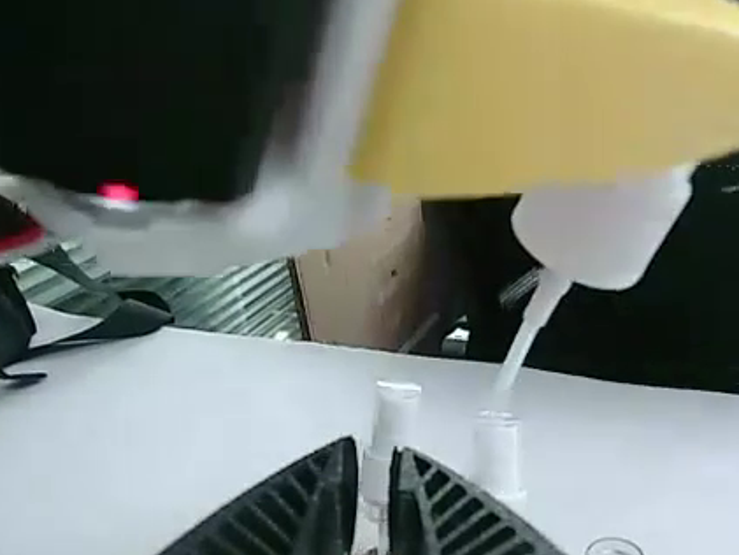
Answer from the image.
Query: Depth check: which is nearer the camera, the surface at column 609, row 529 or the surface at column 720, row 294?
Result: It looks like the surface at column 609, row 529 is nearer.
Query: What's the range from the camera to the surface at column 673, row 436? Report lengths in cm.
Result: I'd say 47.7 cm.
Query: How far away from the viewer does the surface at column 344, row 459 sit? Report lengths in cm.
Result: Roughly 13.5 cm from the viewpoint.
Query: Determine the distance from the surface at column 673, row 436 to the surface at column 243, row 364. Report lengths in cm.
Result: About 32.5 cm.
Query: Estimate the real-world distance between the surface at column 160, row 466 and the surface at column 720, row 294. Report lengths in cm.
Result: I'd say 44.5 cm.
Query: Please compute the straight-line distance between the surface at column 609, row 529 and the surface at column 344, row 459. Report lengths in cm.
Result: About 32.3 cm.
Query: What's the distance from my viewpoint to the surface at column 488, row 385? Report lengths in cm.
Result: Looks like 55.5 cm.
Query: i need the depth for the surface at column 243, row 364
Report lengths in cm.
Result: 62.6 cm or so.
